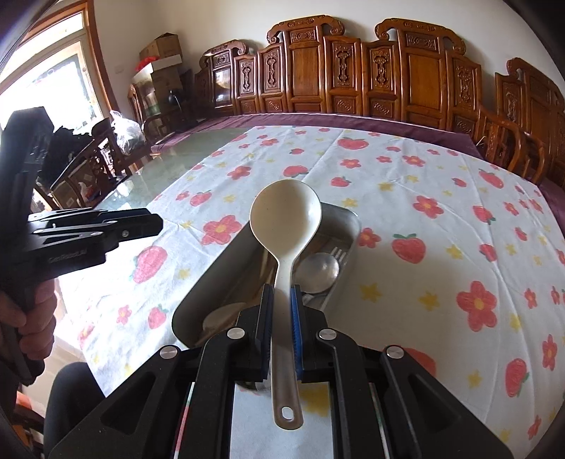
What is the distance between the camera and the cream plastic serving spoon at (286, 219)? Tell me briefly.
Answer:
Around 0.163 meters.
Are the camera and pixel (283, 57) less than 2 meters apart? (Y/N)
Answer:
Y.
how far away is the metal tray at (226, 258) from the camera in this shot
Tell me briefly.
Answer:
Somewhere near 0.230 meters.
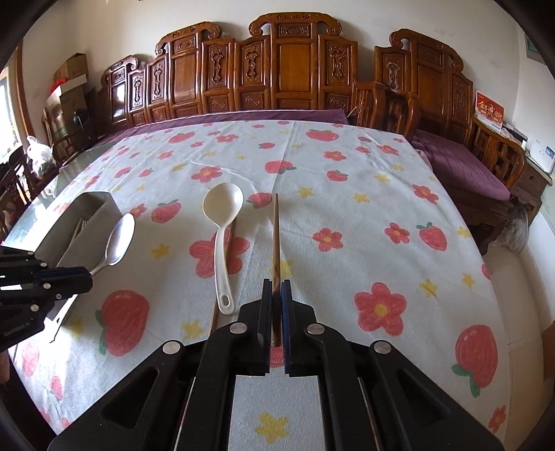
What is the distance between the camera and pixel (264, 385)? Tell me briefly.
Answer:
Around 0.136 meters.
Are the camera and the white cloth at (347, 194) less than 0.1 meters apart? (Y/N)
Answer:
N.
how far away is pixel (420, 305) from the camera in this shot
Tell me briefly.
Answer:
Somewhere near 0.171 meters.
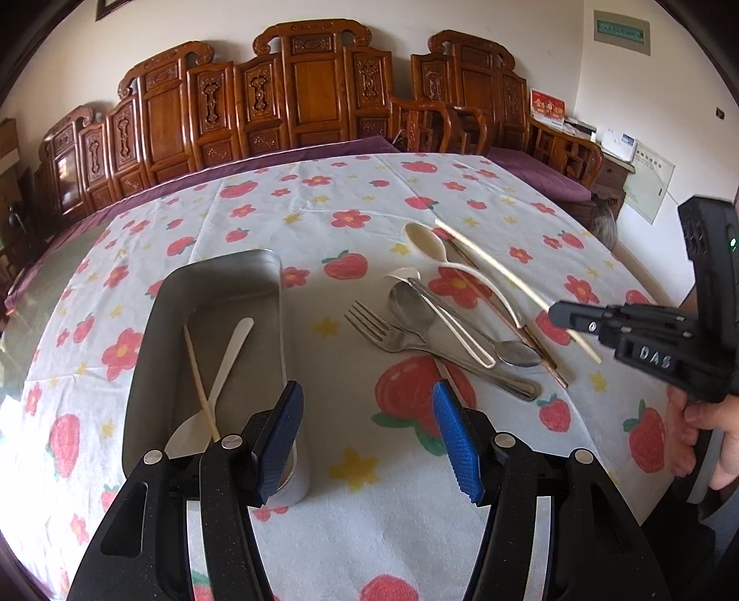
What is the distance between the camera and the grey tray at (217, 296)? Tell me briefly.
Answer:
Around 0.264 meters.
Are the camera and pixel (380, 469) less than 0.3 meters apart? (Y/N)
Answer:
Y.
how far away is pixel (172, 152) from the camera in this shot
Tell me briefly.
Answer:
Somewhere near 0.895 meters.
